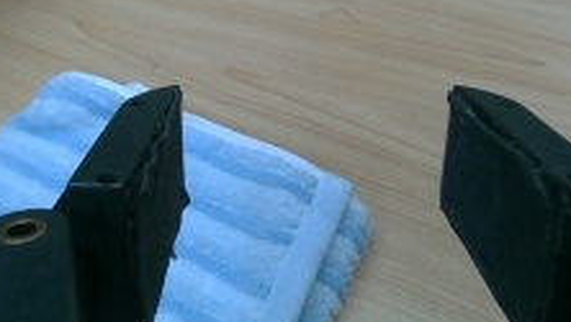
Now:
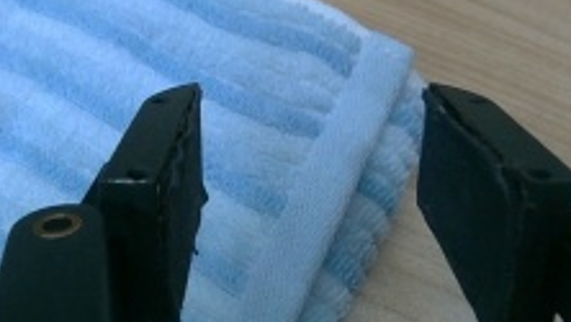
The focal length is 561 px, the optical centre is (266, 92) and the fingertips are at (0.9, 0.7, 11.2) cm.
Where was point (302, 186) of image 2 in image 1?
[281, 278]
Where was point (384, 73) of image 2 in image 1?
[333, 201]
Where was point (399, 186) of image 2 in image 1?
[347, 276]
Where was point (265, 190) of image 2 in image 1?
[258, 282]
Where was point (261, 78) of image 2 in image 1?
[253, 206]
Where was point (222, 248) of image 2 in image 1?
out of view
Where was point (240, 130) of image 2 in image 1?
[240, 242]
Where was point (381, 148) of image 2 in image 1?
[333, 251]
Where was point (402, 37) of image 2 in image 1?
[349, 173]
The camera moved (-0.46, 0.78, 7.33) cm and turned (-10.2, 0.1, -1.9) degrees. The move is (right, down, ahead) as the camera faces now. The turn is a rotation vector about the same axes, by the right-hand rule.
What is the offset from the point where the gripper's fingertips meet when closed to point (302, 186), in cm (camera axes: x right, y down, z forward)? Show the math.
Match in image 1: (281, 278)
Lens distortion: small
With the camera's turn undone = (281, 278) rotated by (10.2, -0.1, 1.9) degrees = (275, 173)
Shift in x = 275 - 302 = -27 px
Pixels from centre = 275 - 266 = 9 px
Depth = (focal length · move right - pixels from centre · move ahead) / shift = (561 · (-0.46) - 9 · 7.33) / (-27) = (-258.06 - 65.97) / (-27) = -324.03 / (-27) = 12.0 cm
Right of the camera = (x - centre x) · depth / focal length = (302 - 266) · 12.0 / 561 = 0.8 cm
Down from the camera = (y - centre y) · depth / focal length = (186 - 92) · 12.0 / 561 = 2.0 cm
From the fingertips = (right, down, depth) - fingertips = (0.8, 2.0, 12.0) - (0.9, 0.7, 11.2) = (-0.1, 1.3, 0.8) cm
Between the fingers? maybe
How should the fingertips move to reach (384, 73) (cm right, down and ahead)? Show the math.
Match in image 1: (333, 201)
Lens distortion: small
With the camera's turn undone = (333, 201) rotated by (10.2, -0.1, 1.9) degrees = (329, 102)
Shift in x = 329 - 384 = -55 px
Pixels from centre = 329 - 266 = 63 px
Depth = (focal length · move right - pixels from centre · move ahead) / shift = (561 · (-0.46) - 63 · 7.33) / (-55) = (-258.06 - 461.79) / (-55) = -719.85 / (-55) = 13.1 cm
Right of the camera = (x - centre x) · depth / focal length = (384 - 266) · 13.1 / 561 = 2.8 cm
Down from the camera = (y - centre y) · depth / focal length = (73 - 92) · 13.1 / 561 = -0.4 cm
From the fingertips = (right, down, depth) - fingertips = (2.8, -0.4, 13.1) - (0.9, 0.7, 11.2) = (1.9, -1.1, 1.9) cm
Between the fingers? no
